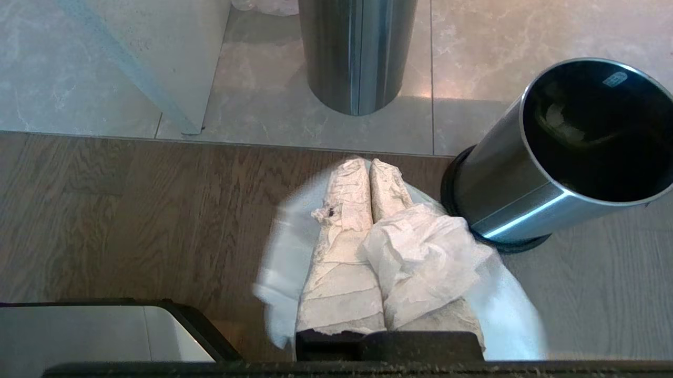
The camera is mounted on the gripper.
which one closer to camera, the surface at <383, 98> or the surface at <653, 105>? the surface at <653, 105>
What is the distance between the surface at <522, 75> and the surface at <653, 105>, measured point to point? 407 mm
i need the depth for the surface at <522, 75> 809 mm
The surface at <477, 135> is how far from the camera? 757 mm
